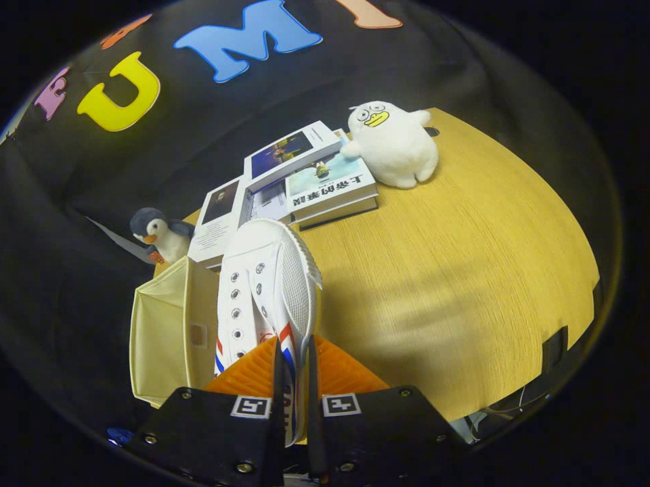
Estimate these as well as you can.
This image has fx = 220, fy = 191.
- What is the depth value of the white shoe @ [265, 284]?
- ~5.7 inches
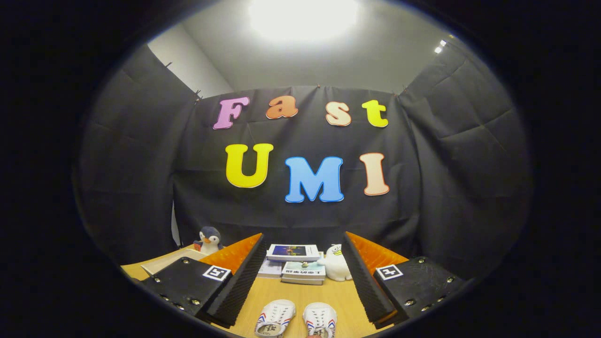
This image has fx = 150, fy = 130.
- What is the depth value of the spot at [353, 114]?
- ~41.9 inches
